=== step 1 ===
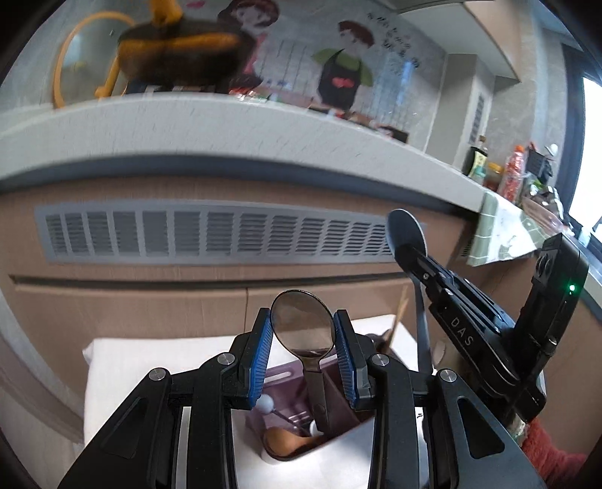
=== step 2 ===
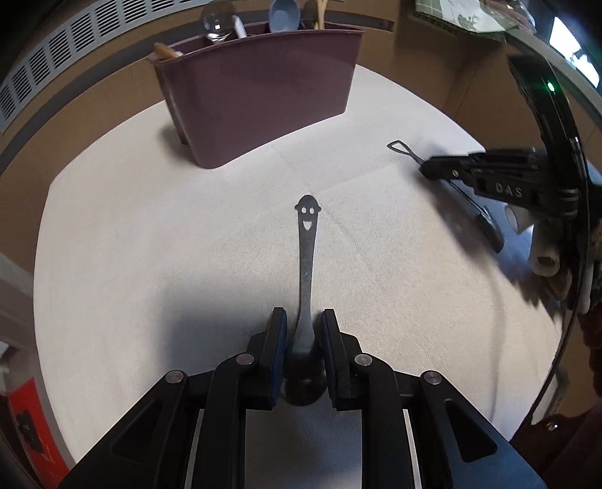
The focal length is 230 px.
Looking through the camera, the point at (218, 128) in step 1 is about 16.8cm away.
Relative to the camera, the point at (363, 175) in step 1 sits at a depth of 24.4cm.
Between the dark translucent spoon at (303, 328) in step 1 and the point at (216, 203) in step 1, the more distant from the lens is the point at (216, 203) in step 1.
